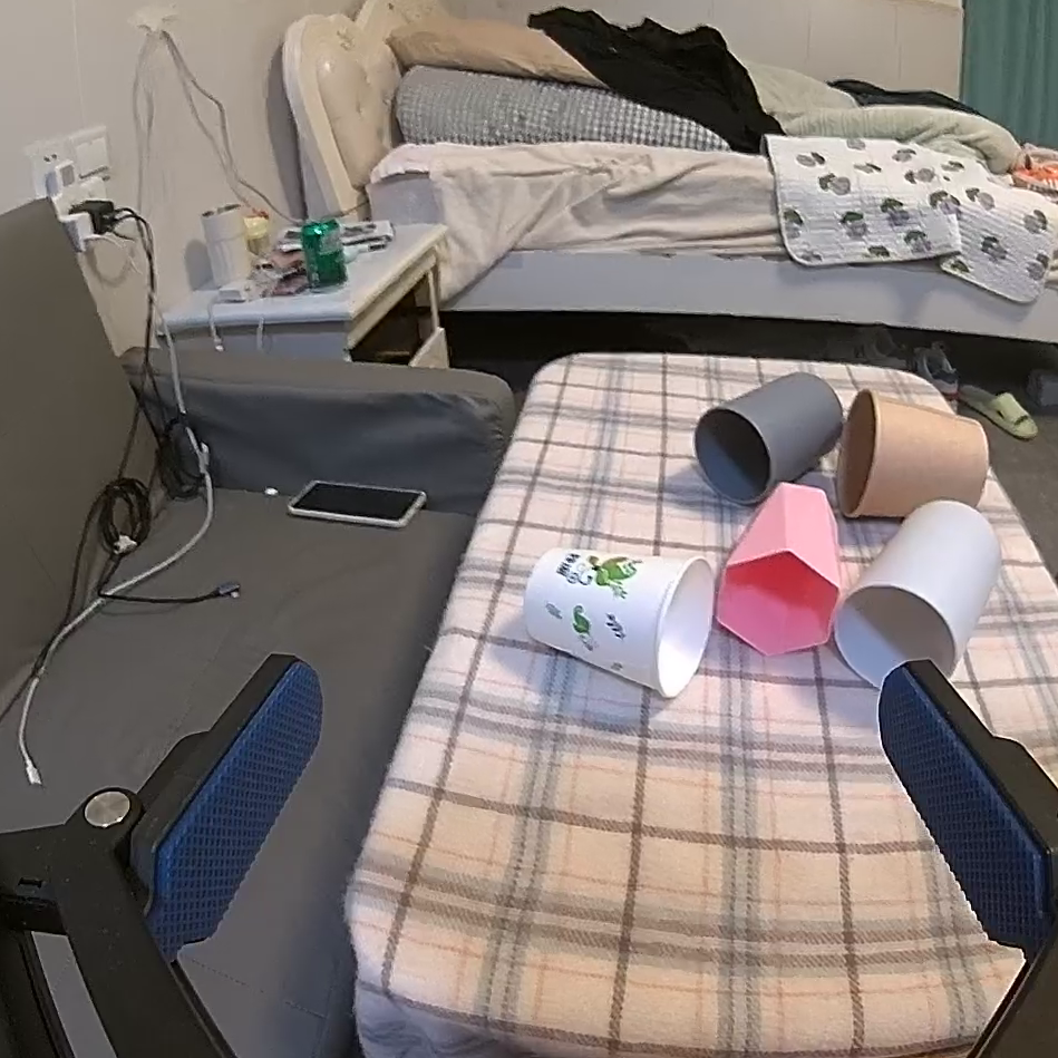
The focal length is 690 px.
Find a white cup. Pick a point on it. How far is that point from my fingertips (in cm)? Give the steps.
Where the fingertips would meet: pixel (596, 648), depth ~ 13.1 cm
White cup: pixel (625, 613), depth ~ 31.3 cm
Forward = object depth - fingertip depth = 31.3 - 13.1 = 18.2 cm
Right of the fingertips ~ 1.3 cm
Down from the fingertips ~ 3.2 cm
Straight-line distance = sqrt(forward**2 + right**2 + down**2) = sqrt(18.2**2 + 1.3**2 + 3.2**2) = 18.5 cm
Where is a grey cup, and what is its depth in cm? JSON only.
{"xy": [787, 447], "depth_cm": 44.7}
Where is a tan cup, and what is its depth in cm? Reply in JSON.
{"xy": [904, 457], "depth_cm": 40.6}
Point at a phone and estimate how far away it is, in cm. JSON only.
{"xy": [329, 497], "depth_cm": 80.4}
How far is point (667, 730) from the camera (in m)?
0.320
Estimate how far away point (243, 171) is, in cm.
116.4
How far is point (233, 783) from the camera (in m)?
0.075
